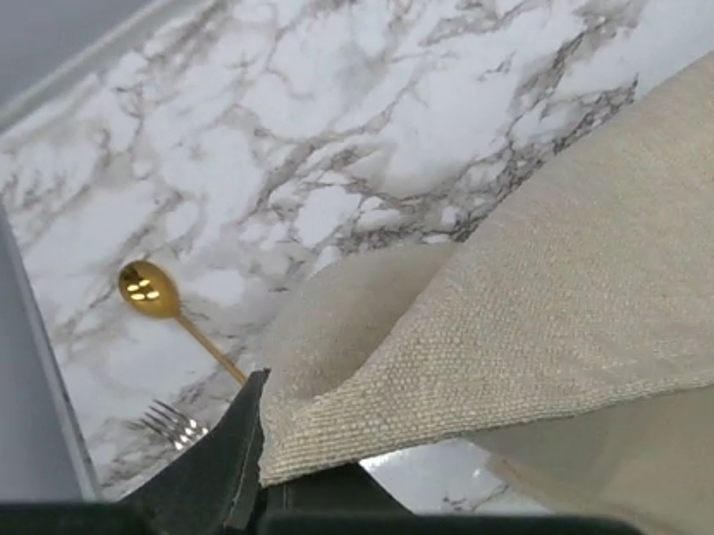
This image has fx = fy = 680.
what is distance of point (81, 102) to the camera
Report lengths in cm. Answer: Approx. 62.5 centimetres
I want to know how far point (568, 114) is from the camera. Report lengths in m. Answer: Approx. 0.513 metres
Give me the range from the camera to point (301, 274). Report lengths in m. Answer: Approx. 0.529 metres
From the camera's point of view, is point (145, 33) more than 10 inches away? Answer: Yep
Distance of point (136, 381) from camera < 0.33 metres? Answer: Nope
